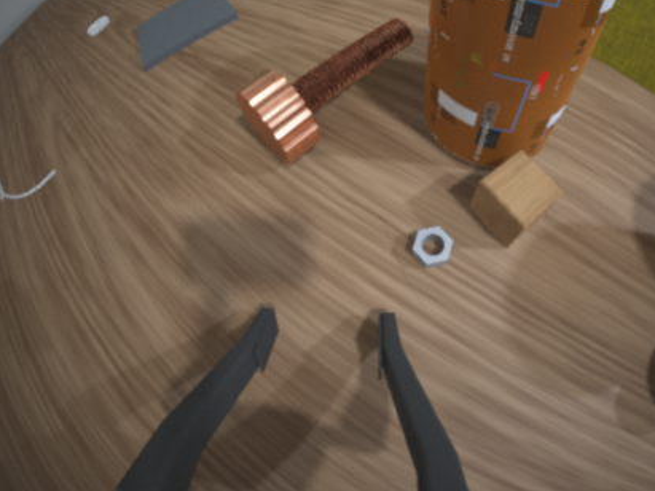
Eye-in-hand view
How far into the scene is the bolt at (314, 90), counting from the camera?
A. 9.7 centimetres
B. 16.4 centimetres
C. 5.7 centimetres
B
Tell me the distance from the camera to the tile at (184, 24).
A. 16.7 centimetres
B. 25.7 centimetres
B
The can at (509, 29) or the nut at (437, 238): which one is nearer the camera?
A. the can
B. the nut
A
depth from camera for the cube at (513, 198)
A. 23.5 centimetres
B. 12.7 centimetres
B
Now find how far the tile at (184, 24) is from the cube at (513, 198).
A. 75.8 centimetres
B. 30.7 centimetres
C. 48.2 centimetres
B
Taking depth into account, what's the distance between the bolt at (314, 90) and point (235, 327)?
A. 26.3 centimetres
B. 56.1 centimetres
C. 12.3 centimetres
C
